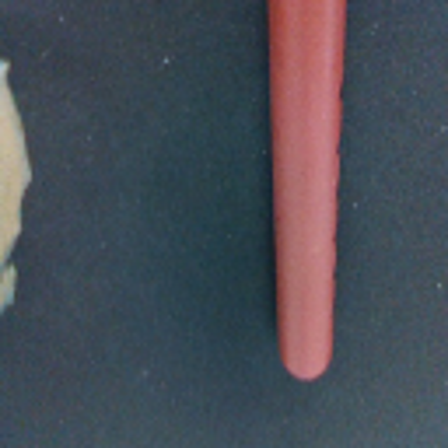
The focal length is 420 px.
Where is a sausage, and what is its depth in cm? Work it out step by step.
Position in the image: (306, 176)
Edge pixels: (274, 190), (337, 190)
Size in the image = 337 - 274 = 63 px
Actual size: about 1.8 cm
Depth = focal length * actual size / size in the image = 420 * 1.8 / 63 = 12.0 cm
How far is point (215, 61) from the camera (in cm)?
12.1
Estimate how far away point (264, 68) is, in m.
0.121
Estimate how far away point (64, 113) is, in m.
0.126
